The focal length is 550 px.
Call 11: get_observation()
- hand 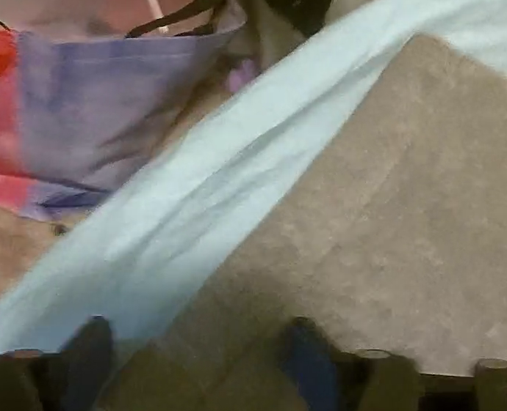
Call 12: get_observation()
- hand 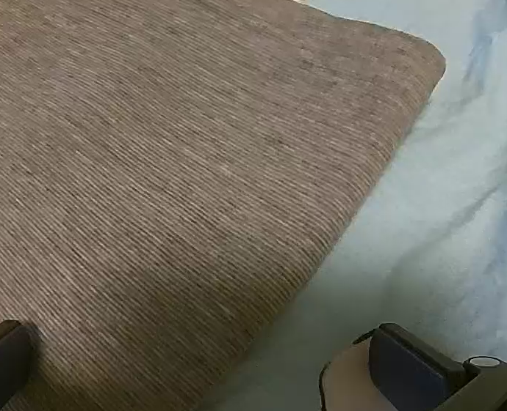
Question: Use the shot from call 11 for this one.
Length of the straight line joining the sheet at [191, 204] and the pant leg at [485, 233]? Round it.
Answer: Somewhere around 11cm.

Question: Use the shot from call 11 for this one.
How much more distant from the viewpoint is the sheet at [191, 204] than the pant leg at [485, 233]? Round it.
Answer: The sheet at [191, 204] is farther by 3cm.

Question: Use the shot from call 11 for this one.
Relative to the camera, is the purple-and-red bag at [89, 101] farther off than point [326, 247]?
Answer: Yes.

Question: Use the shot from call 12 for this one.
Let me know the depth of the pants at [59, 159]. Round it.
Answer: Close to 18cm.

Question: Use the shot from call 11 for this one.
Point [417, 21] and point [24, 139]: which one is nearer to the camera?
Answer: Point [417, 21].

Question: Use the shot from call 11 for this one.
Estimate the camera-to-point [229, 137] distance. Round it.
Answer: It's 23cm away.

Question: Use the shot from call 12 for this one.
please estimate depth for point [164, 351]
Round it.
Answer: The depth is 15cm.

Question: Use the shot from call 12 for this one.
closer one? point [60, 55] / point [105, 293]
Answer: I'd say point [105, 293].

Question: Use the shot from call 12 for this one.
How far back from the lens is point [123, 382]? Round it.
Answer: Depth: 14cm.

